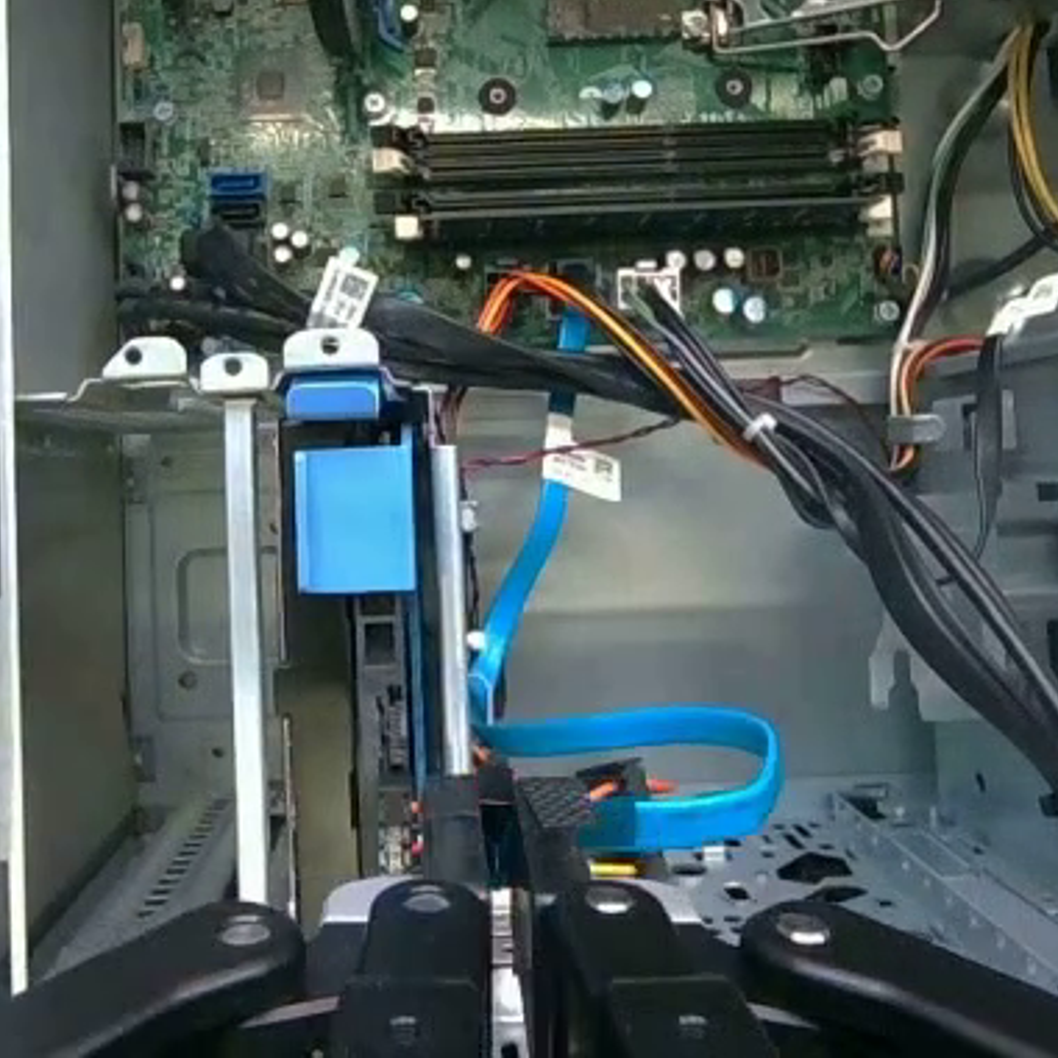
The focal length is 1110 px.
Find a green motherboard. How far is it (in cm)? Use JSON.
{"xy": [519, 84], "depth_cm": 34.9}
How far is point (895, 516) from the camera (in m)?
0.262
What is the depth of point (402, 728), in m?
0.204
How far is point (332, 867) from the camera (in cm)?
20.2
